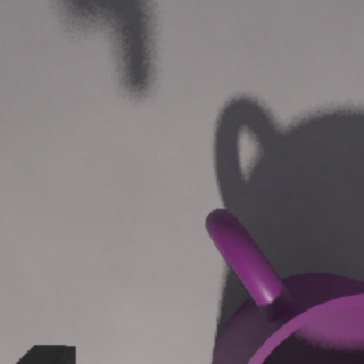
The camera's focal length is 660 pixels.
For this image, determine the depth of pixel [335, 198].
26.5 cm
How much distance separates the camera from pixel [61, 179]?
26.8 cm
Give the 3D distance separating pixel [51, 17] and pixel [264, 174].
10.6 cm
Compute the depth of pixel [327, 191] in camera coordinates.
26.6 cm
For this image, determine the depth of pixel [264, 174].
26.6 cm
